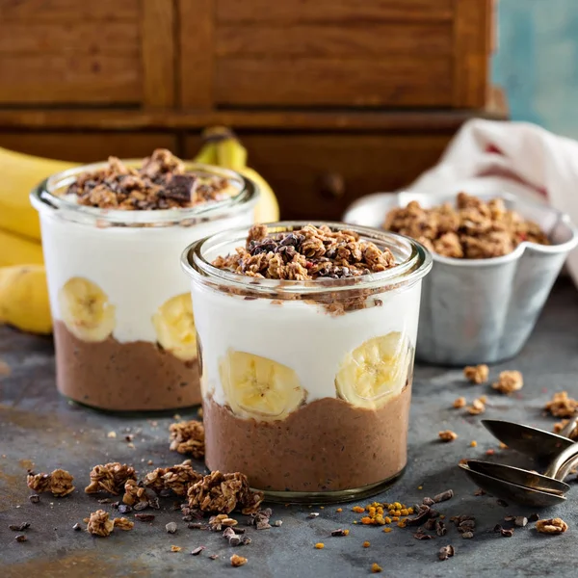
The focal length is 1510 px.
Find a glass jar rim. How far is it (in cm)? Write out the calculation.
Pixel: (318, 284)
Opposite edges: (181, 261), (432, 261)
Size in the image = 432 - 181 = 251 px
True size ≈ 8.9 cm
Depth = focal length × true size / size in the image = 1510 × 8.9 / 251 = 53.5 cm
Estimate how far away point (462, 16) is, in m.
0.814
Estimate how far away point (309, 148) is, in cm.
84.8
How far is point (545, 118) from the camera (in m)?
1.067
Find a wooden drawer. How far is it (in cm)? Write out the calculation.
Pixel: (335, 167)
Opposite edges: (187, 155), (437, 159)
Size in the image = √((437 - 187)² + (159 - 155)²) = 250 px
True size ≈ 14.1 cm
Depth = focal length × true size / size in the image = 1510 × 14.1 / 250 = 85.2 cm
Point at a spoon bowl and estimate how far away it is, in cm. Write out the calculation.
Pixel: (512, 489)
Opposite edges: (459, 466), (564, 501)
Size in the image = √((564 - 459)² + (501 - 466)²) = 111 px
True size ≈ 3.9 cm
Depth = focal length × true size / size in the image = 1510 × 3.9 / 111 = 53.1 cm
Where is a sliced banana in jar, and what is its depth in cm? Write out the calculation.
Pixel: (259, 386)
Opposite edges: (219, 368), (300, 405)
Size in the image = √((300 - 219)² + (405 - 368)²) = 89 px
True size ≈ 3.1 cm
Depth = focal length × true size / size in the image = 1510 × 3.1 / 89 = 52.6 cm
